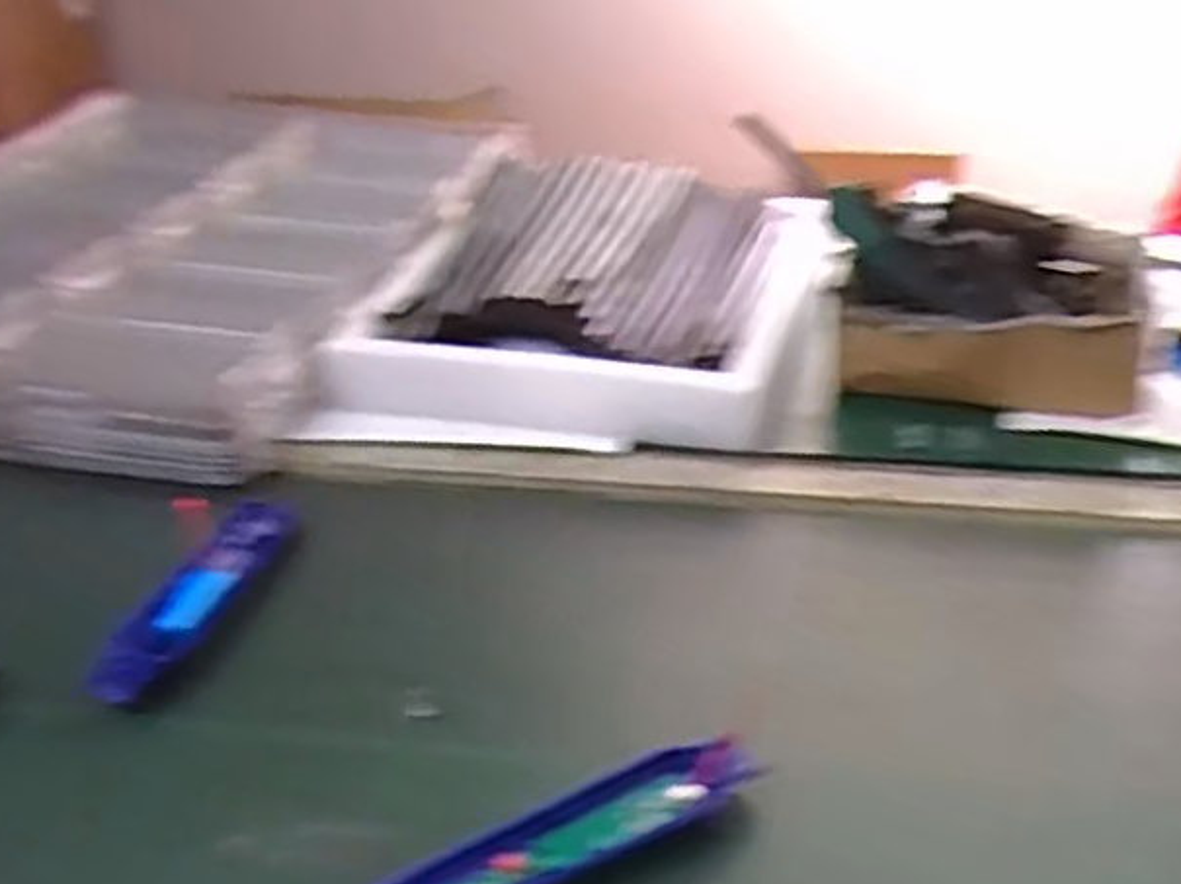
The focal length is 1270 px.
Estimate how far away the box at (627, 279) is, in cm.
92.2
